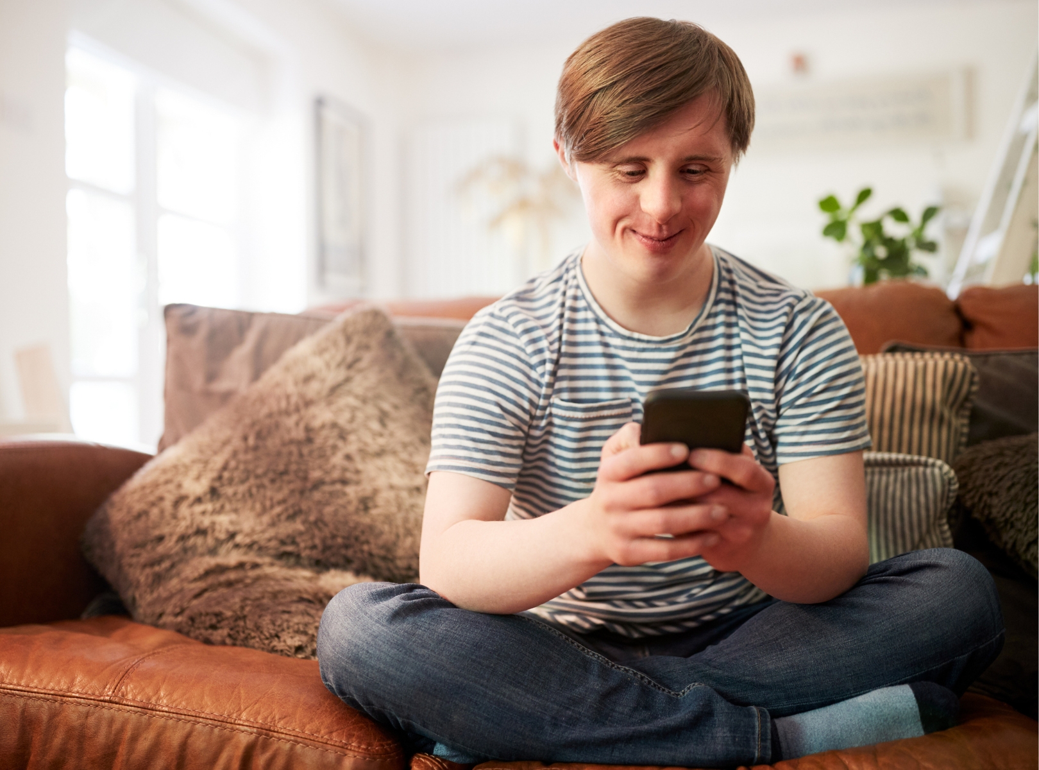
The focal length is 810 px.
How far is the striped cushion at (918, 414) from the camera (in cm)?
125.5
